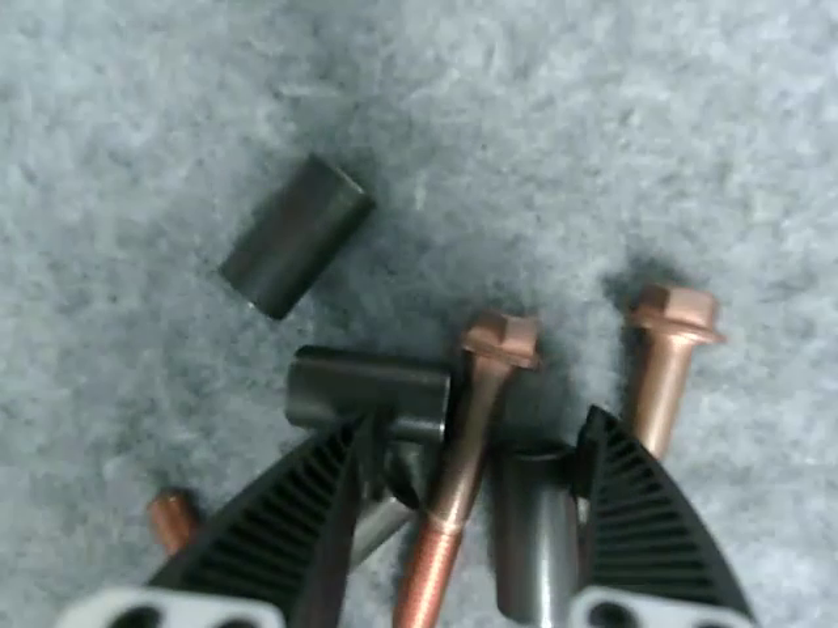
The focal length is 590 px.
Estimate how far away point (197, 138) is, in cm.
13.3
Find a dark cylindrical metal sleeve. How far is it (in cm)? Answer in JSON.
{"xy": [316, 212], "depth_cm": 11.8}
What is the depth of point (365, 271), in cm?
13.0
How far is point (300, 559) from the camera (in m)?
0.084
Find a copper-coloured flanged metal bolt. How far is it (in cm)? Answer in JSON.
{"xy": [676, 317], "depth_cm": 11.3}
